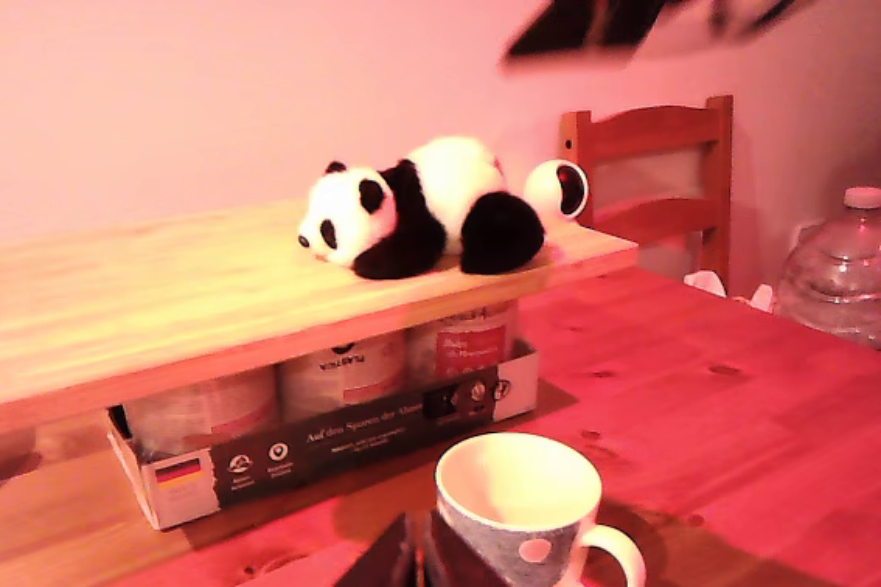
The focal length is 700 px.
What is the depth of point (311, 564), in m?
0.43
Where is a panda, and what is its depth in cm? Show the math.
Pixel: (389, 224)
Opposite edges: (307, 213), (525, 203)
Size in the image = sqrt((525 - 307)^2 + (213 - 203)^2) = 218 px
Physical size ≈ 15.4 cm
Depth = focal length * physical size / size in the image = 700 * 15.4 / 218 = 49.4 cm
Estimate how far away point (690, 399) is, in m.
0.61
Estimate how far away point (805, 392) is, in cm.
61.9
